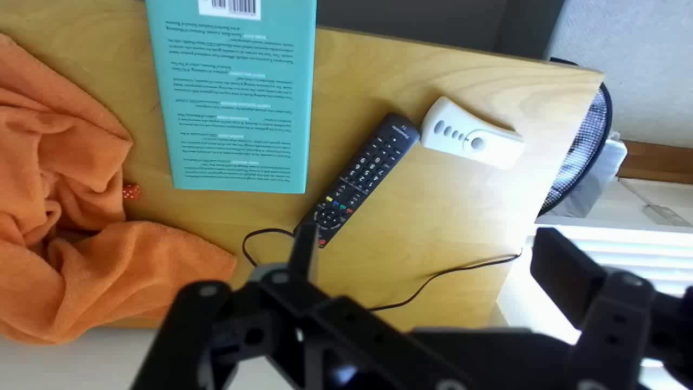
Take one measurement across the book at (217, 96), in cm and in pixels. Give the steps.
Actual size: about 15.9 cm
Edge pixels: (160, 96), (311, 96)
Size in the image = 311 - 160 = 151 px
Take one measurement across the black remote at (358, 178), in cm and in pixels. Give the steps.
Actual size: about 4.6 cm
Edge pixels: (345, 167), (372, 190)
Size in the image = sqrt((372 - 345)^2 + (190 - 167)^2) = 35 px
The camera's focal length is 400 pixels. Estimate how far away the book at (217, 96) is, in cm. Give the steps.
Distance = focal length * actual size / size in the image = 400 * 15.9 / 151 = 42.1 cm
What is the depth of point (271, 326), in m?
0.114
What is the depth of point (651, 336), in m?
0.113
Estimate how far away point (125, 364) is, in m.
0.550
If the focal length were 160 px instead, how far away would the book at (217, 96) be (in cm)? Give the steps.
Distance = focal length * actual size / size in the image = 160 * 15.9 / 151 = 16.8 cm
